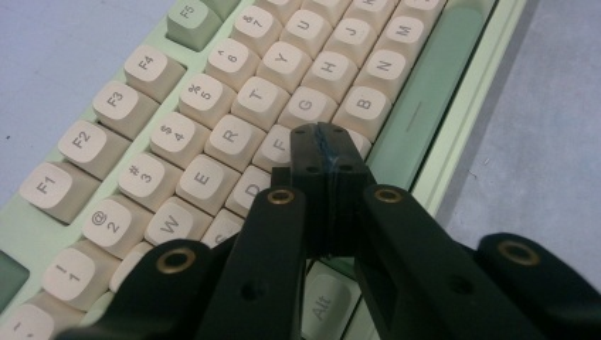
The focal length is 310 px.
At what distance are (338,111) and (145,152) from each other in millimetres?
73

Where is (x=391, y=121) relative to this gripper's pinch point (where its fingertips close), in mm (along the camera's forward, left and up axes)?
(6, -29, 14)

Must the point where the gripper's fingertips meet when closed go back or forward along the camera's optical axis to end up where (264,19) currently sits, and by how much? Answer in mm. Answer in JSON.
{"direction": "forward", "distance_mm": 20}

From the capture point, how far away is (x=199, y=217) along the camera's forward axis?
0.105 m

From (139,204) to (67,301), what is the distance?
3.5 cm

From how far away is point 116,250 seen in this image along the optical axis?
0.102 m

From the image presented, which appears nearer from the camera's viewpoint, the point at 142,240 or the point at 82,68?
the point at 142,240

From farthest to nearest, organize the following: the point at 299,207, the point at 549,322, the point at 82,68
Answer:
the point at 82,68, the point at 299,207, the point at 549,322

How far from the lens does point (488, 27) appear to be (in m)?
0.128

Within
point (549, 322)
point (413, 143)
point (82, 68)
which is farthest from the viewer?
point (82, 68)

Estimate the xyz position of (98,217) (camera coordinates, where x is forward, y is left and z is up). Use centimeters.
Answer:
(10.3, 6.8, -1.6)

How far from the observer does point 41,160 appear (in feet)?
0.516

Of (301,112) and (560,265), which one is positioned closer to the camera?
(560,265)

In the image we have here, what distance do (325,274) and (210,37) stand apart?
4.27 inches

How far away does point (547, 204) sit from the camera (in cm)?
12.1

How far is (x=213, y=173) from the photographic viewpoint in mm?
109

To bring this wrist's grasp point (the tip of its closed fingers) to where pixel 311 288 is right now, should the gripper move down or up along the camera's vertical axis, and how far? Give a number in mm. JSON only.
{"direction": "down", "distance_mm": 41}

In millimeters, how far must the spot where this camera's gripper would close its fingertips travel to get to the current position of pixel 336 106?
25

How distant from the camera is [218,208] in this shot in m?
0.108

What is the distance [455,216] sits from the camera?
123 millimetres

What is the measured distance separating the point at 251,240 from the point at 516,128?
0.427ft

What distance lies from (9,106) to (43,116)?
0.081 ft

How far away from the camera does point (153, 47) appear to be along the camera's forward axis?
123 millimetres

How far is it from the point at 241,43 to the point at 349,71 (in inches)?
1.82

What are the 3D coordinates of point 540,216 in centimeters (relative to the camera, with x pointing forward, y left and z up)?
(12.0, -9.4, -1.8)

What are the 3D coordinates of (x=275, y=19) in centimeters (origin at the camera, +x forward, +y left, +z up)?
(12.9, 1.1, 6.4)

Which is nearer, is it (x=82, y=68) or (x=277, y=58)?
(x=277, y=58)
